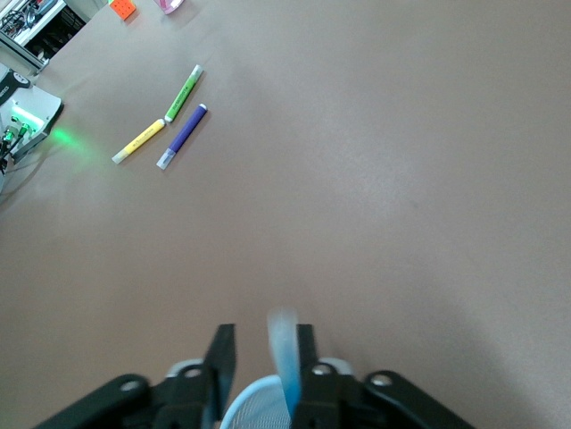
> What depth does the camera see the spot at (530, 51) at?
The spot at (530, 51) sits about 34.0 cm away.
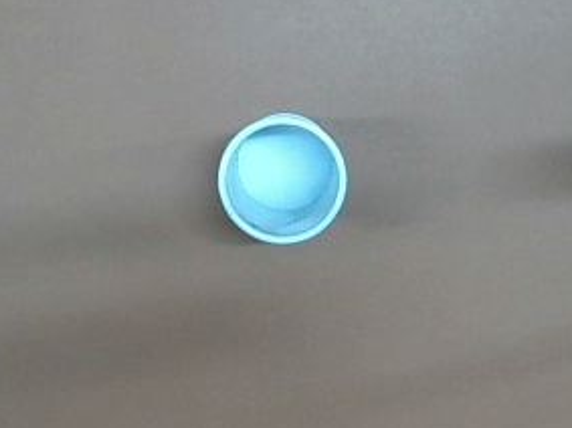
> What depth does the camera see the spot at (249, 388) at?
The spot at (249, 388) sits about 67.7 cm away.
